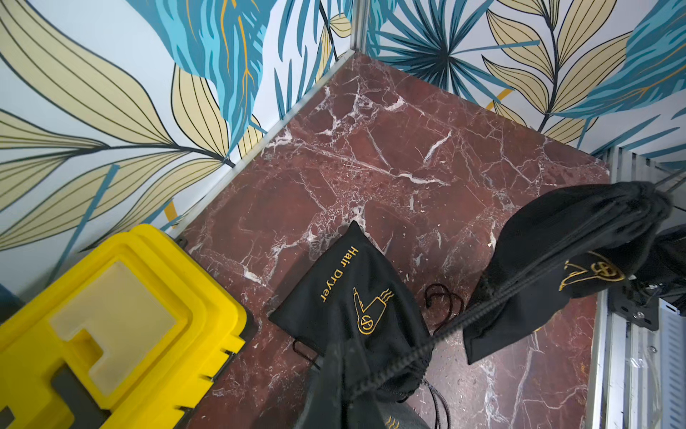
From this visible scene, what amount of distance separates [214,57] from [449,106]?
547mm

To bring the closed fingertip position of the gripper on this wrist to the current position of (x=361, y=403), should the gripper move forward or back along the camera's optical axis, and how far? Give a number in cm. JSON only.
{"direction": "back", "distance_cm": 3.1}

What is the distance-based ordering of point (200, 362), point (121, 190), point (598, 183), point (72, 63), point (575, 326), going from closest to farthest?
point (200, 362) < point (72, 63) < point (121, 190) < point (575, 326) < point (598, 183)

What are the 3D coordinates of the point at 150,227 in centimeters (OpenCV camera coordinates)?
(-22.7, 1.6, 28.4)

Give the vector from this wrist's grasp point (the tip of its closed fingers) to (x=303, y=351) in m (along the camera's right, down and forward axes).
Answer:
(-0.061, 0.152, 0.280)

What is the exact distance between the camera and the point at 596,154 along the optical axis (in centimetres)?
63.6

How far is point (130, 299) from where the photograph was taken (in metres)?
0.23

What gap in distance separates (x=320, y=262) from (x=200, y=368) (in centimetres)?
19.5

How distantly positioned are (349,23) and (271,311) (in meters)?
0.73

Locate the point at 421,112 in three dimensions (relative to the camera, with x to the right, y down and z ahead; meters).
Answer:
(0.204, -0.245, 0.620)

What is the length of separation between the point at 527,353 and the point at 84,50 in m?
0.71

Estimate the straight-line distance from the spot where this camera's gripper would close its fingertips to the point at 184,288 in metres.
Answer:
0.21

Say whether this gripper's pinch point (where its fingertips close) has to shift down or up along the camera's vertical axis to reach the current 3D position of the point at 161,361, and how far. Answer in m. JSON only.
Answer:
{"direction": "down", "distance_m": 0.071}

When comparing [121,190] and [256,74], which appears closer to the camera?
[121,190]

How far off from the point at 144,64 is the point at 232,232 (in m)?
0.26

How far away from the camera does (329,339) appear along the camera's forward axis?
335 millimetres

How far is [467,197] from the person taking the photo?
0.51 meters

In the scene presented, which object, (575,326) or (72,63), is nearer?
(72,63)

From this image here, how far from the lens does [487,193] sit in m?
0.52

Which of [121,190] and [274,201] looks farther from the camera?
[274,201]

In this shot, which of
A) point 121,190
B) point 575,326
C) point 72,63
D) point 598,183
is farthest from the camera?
point 598,183

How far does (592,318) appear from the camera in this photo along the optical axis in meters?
0.42

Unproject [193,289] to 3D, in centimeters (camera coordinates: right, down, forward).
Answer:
(-15.3, 7.3, 24.6)

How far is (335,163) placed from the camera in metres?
0.53

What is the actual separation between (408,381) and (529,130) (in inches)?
25.12

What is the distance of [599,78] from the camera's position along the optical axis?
0.53m

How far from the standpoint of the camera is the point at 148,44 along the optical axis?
31.0 cm
